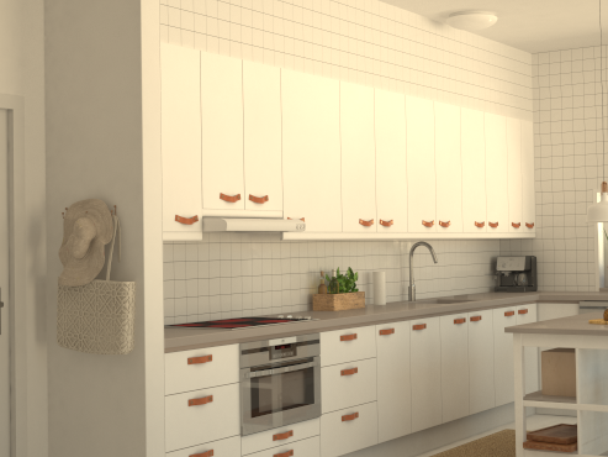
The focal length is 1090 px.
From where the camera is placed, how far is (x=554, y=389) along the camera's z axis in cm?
604

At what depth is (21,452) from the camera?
496 cm

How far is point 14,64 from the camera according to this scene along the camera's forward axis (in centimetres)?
498

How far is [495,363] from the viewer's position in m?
7.75

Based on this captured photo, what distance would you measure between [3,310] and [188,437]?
101 centimetres

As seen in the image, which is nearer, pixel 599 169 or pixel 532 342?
pixel 532 342

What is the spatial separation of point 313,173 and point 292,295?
83cm

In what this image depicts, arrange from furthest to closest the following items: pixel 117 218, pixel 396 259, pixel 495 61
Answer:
pixel 495 61
pixel 396 259
pixel 117 218

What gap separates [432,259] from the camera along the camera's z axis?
8.18 metres

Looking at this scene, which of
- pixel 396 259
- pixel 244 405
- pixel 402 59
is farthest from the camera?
pixel 396 259

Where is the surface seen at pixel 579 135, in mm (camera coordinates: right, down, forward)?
(2229, -754, 8776)

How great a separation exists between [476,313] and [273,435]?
242cm

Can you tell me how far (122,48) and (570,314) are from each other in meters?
4.65

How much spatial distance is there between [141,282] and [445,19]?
12.2ft

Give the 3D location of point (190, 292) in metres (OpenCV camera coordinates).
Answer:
(-0.61, 0.34, 5.93)

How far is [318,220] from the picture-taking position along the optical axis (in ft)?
20.9

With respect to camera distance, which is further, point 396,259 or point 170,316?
point 396,259

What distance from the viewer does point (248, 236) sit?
6.35 meters

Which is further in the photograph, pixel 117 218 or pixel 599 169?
pixel 599 169

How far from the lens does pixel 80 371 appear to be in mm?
4973

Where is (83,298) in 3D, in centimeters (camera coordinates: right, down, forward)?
(-97, 31, 487)

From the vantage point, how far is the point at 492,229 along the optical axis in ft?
27.2

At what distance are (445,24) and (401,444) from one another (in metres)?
2.99
